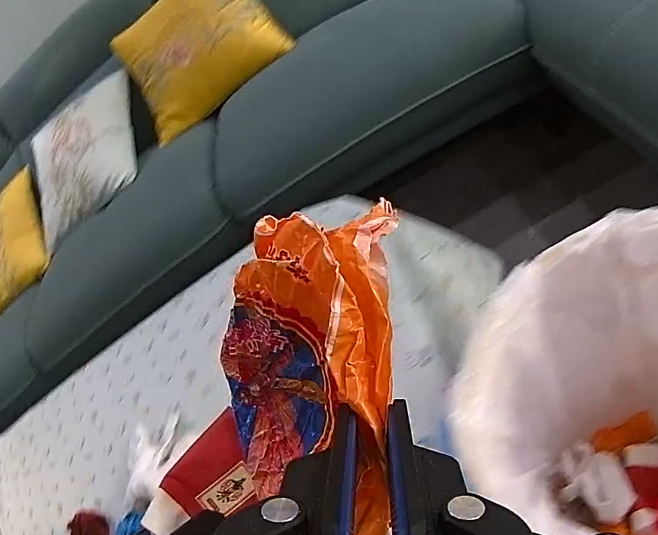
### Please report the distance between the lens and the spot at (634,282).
About 29.5 centimetres.

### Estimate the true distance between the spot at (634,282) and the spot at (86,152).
roughly 125.6 centimetres

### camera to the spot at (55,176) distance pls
Somewhere near 116.5 centimetres.

